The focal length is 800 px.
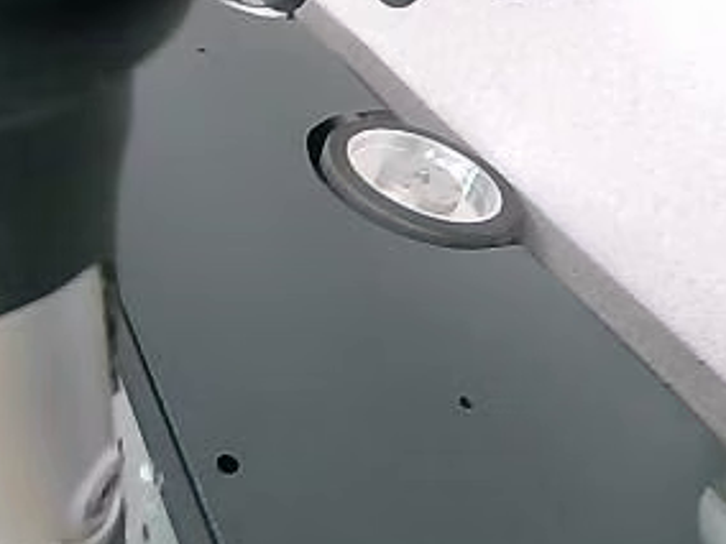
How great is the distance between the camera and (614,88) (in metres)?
0.662

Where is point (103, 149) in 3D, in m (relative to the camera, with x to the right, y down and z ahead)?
(-0.021, -0.010, 0.064)

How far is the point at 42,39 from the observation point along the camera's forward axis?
5.3 cm

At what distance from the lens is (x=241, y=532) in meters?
0.337

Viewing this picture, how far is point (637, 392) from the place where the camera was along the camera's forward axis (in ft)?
1.859

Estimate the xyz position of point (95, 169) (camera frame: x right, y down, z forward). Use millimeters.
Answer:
(-22, -8, 65)

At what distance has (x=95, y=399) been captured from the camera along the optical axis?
7.8 cm

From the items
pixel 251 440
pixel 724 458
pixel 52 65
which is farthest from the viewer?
pixel 724 458

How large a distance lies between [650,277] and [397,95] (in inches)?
15.17

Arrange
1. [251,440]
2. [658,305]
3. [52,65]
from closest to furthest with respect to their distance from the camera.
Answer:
[52,65] < [251,440] < [658,305]

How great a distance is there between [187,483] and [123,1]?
31.5 centimetres

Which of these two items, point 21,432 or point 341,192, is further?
point 341,192

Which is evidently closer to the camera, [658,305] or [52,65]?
[52,65]

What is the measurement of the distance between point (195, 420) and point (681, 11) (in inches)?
18.46

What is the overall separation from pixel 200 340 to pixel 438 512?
0.144m

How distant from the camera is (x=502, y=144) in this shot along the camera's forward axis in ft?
2.549

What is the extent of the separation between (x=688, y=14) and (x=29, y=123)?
633mm

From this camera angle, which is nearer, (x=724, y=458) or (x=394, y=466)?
(x=394, y=466)

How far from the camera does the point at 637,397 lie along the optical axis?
1.836ft

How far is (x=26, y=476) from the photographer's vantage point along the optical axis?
0.075 m

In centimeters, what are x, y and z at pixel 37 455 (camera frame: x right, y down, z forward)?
(-3.0, 1.7, 7.4)

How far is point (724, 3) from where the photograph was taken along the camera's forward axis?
57.9cm
